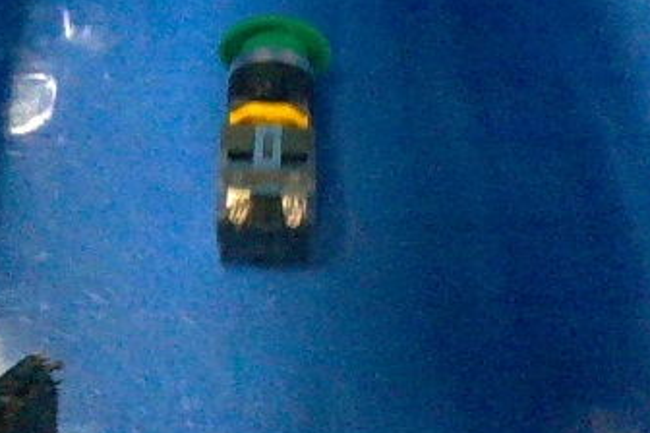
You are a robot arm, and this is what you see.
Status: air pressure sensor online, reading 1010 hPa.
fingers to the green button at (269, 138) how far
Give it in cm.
approximately 15.2 centimetres
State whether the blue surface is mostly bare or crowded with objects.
The blue surface is mostly bare.
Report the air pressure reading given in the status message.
1010 hPa
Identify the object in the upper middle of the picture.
It looks like a push-button switch with a wide round cap and a dark body.
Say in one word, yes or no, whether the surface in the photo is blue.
Yes
